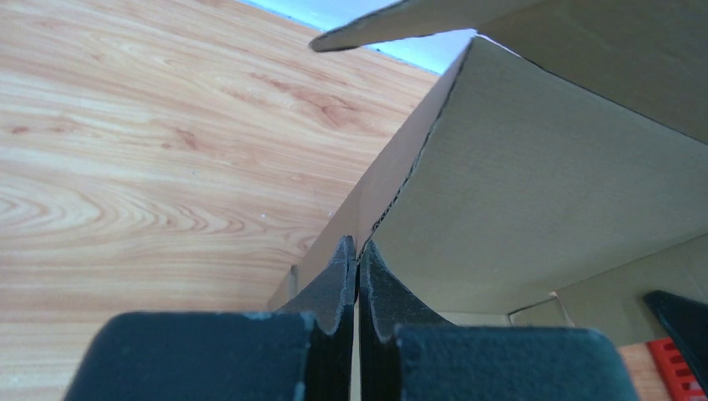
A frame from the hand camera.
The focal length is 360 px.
depth of point 572,272
I need it in inches. Leave out the unit. 11.1
Can you tell how far point 666,340 is from the camera (inches)? Leave out the unit. 17.3
Length of the straight line joining point 118,164 and point 158,264 (inches)? Leave out the unit. 3.6
Depth difference? point 118,164 vs. point 545,247. I need it in inches. Leave out the unit. 1.8
Tell me which of point 264,117 and point 158,264 sits nearer to the lens. point 158,264
Report the depth value at point 272,31. I need it in inches. Leave out the unit. 17.9
